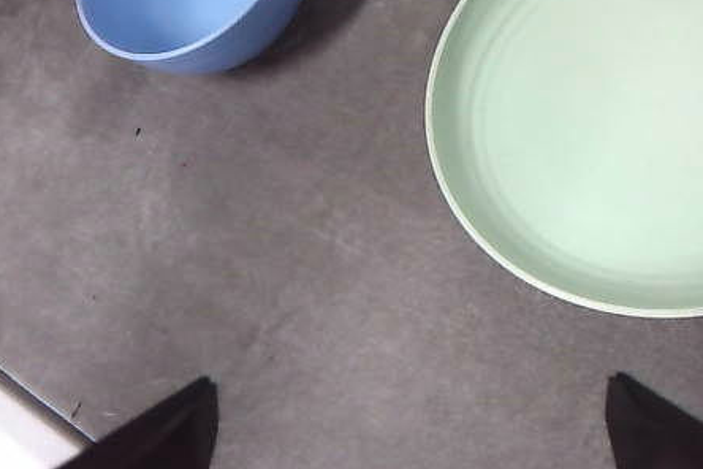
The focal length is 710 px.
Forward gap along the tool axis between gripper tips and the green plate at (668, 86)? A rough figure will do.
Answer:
22 cm
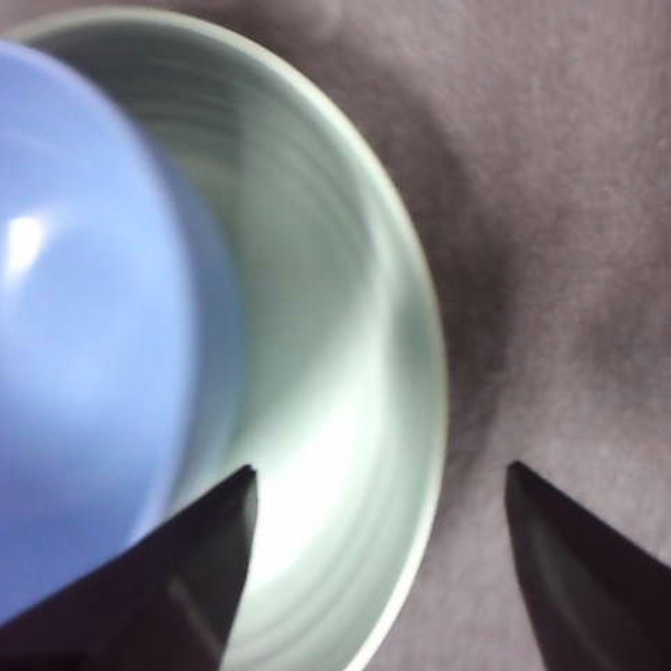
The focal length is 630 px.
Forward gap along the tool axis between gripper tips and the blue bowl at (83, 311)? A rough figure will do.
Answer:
8 cm
